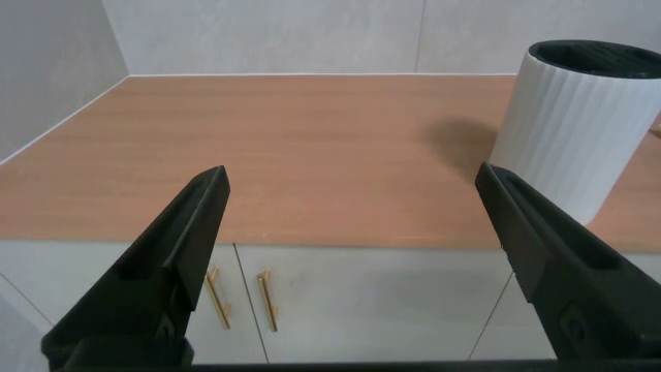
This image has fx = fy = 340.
**Distance from camera to the holder at 578,114: does it exceed 0.16 meters?
[A] Yes
[B] No**
A

**Find the real distance, not the image one, between the surface at 121,92 and the holder at 578,114.
[A] 0.904 meters
[B] 1.647 meters**
A

**Do you think the surface at 598,223 or the surface at 77,290 is closer to the camera?
[A] the surface at 77,290
[B] the surface at 598,223**
B

**I'd like the distance from the camera to the surface at 121,92.
[A] 2.275 meters
[B] 0.805 meters
[C] 1.353 meters**
B

**checking depth order, the surface at 33,287 or the surface at 316,101 nearer the camera?
[A] the surface at 33,287
[B] the surface at 316,101**
A

**Between the surface at 579,152 and the surface at 281,123, which is at greater depth?
[A] the surface at 579,152
[B] the surface at 281,123**
B

**Estimate, in the real 3D scene, the distance from the surface at 281,123 to the surface at 316,101.
[A] 0.128 meters
[B] 0.083 meters**
A

